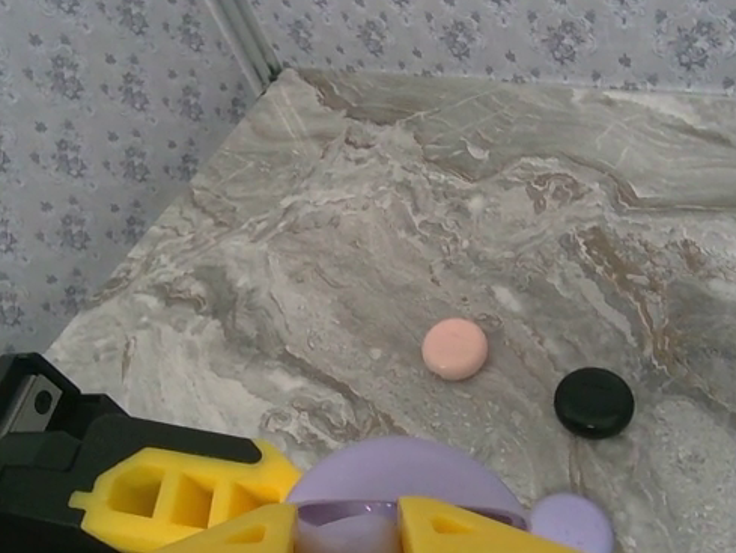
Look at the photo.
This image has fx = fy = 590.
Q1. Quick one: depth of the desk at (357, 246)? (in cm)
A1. It's about 56.5cm away.

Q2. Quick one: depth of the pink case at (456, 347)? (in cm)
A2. It's about 44.3cm away.

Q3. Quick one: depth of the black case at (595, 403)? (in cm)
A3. It's about 38.4cm away.

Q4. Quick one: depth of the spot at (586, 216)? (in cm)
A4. It's about 50.0cm away.

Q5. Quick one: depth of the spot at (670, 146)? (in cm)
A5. It's about 51.7cm away.

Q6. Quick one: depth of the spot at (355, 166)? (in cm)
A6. It's about 63.8cm away.

